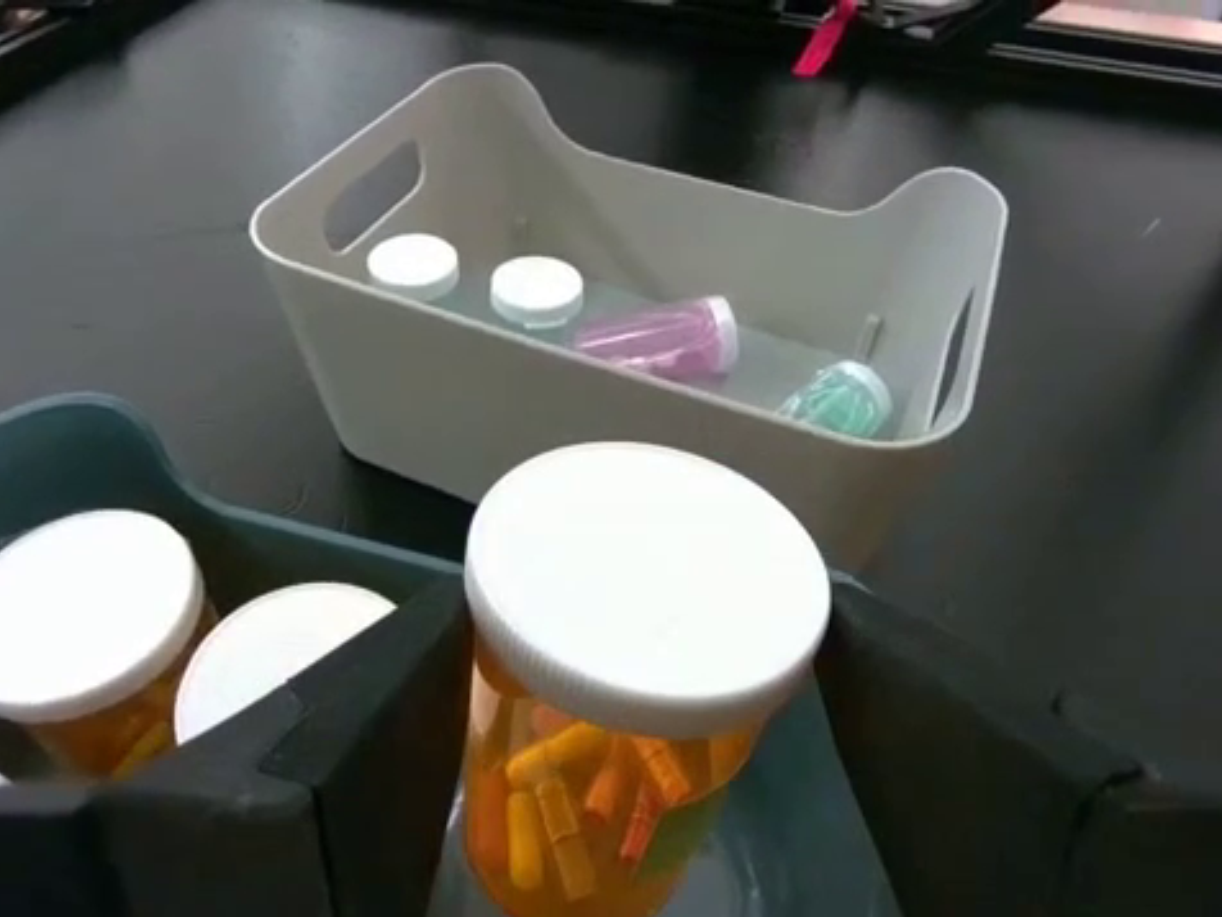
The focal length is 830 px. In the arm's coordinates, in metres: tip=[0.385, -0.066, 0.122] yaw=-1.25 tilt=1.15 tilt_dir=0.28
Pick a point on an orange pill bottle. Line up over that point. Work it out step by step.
Orange pill bottle: at (640, 674)
Going straight down, the gripper lands at: (648, 615)
Gap right in the picture ≈ -0.004 m
Gap up in the picture ≈ -0.020 m
Picture right, in the arm's axes = (cos(yaw), sin(yaw)) = (cos(-1.25), sin(-1.25)) = (0.315, -0.949)
Picture up, in the arm's axes = (-sin(yaw), cos(yaw)) = (0.949, 0.315)
Move = gap right × picture right + gap up × picture up = -0.004 × (0.315, -0.949) + (-0.020) × (0.949, 0.315) = (-0.020, -0.003) m
Target = tip + move = (0.385, -0.066) + (-0.020, -0.003) = (0.365, -0.069) m
Distance to move = √((-0.020)² + (-0.003)²) = 0.02022 m
Lined up to begin with (within 0.02 m)? 0.02022 ≥ 0.02, so no
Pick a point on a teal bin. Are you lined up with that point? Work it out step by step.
Teal bin: at (26, 502)
Going straight down, the gripper lands at: (648, 615)
Gap right in the picture ≈ -0.124 m
Gap up in the picture ≈ 0.058 m
Picture right, in the arm's axes = (cos(yaw), sin(yaw)) = (cos(-1.25), sin(-1.25)) = (0.315, -0.949)
Picture up, in the arm's axes = (-sin(yaw), cos(yaw)) = (0.949, 0.315)
Move = gap right × picture right + gap up × picture up = -0.124 × (0.315, -0.949) + 0.058 × (0.949, 0.315) = (0.016, 0.136) m
Target = tip + move = (0.385, -0.066) + (0.016, 0.136) = (0.401, 0.070) m
Distance to move = √(0.016² + 0.136²) = 0.137 m
Lined up (within 0.02 m)? 0.137 ≥ 0.02, so no
